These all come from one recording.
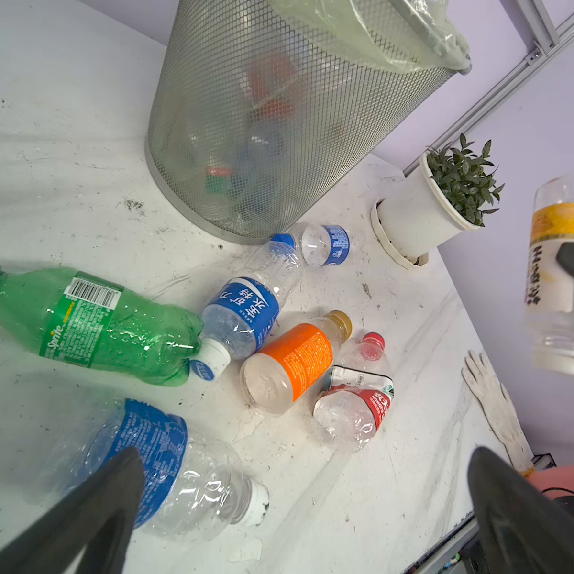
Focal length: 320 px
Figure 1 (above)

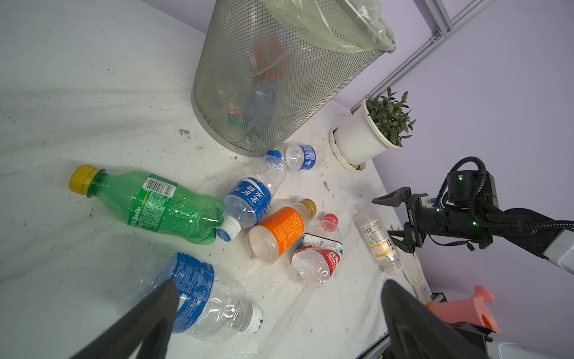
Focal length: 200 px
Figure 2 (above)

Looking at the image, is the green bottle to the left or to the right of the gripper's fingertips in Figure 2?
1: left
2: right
1
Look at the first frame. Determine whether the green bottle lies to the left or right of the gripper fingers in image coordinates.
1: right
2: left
2
